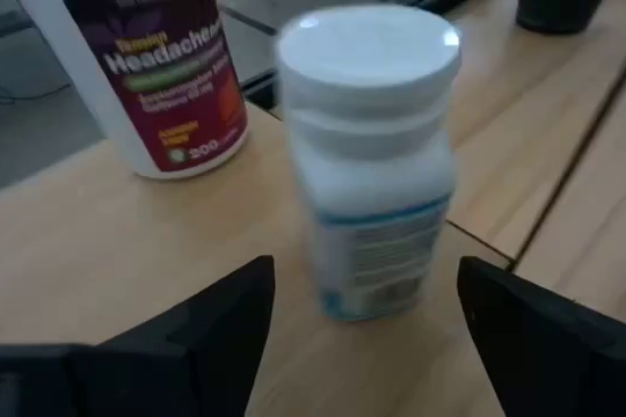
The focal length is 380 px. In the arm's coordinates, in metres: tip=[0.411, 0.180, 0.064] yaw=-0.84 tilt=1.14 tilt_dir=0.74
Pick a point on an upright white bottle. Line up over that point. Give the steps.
Upright white bottle: pixel (370, 162)
Where the gripper would land: (374, 277)
Error right in the picture ~ -0.002 m
Error up in the picture ~ 0.001 m
Picture right, in the arm's axes = (cos(yaw), sin(yaw)) = (cos(-0.84), sin(-0.84)) = (0.667, -0.745)
Picture up, in the arm's axes = (-sin(yaw), cos(yaw)) = (0.745, 0.667)
Move = error right * picture right + error up * picture up = -0.002 * (0.667, -0.745) + 0.001 * (0.745, 0.667) = (-0.001, 0.002) m
Goal = tip + move = (0.411, 0.180) + (-0.001, 0.002) = (0.410, 0.182) m
Length of the move = sqrt((-0.001)**2 + 0.002**2) = 0.002 m
Lined up before moving (within 0.02 m)? 0.002 < 0.02, so yes
